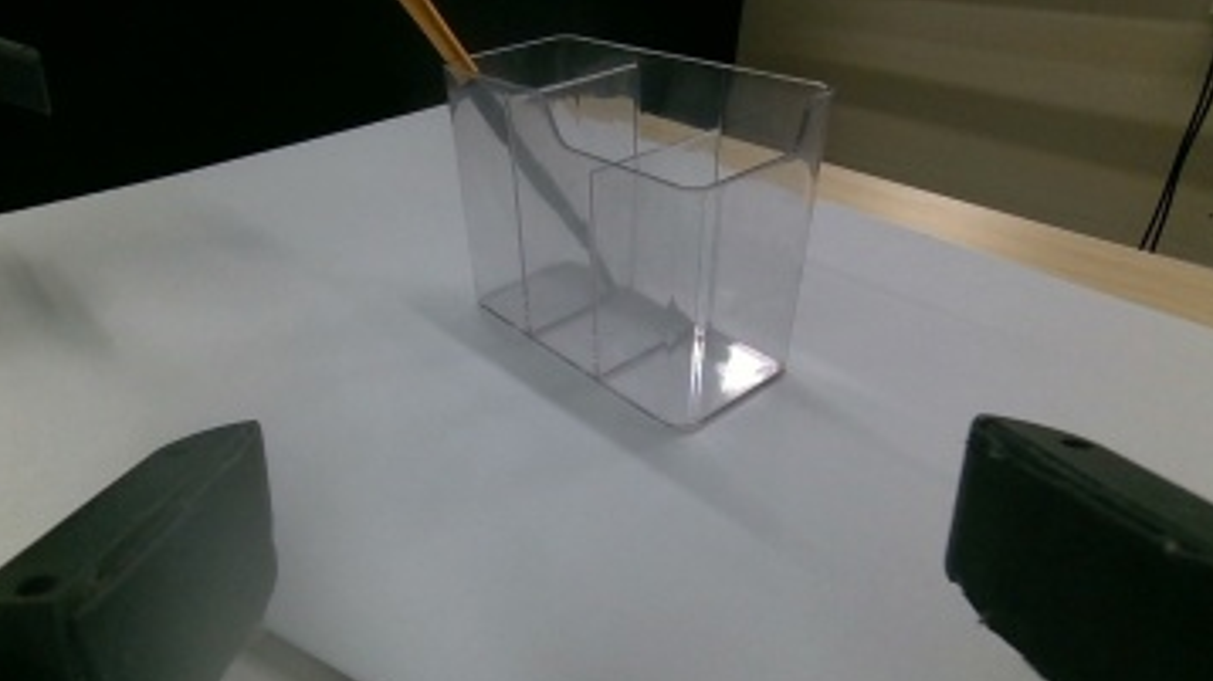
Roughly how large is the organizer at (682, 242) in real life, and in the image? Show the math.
Real size ≈ 11.7 cm
Opposite edges: (591, 373), (644, 53)
Size in pixels = √((644 − 591)² + (373 − 53)²) = 324 px
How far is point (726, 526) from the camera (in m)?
0.212
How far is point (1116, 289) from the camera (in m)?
0.338
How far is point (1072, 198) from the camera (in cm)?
117.4
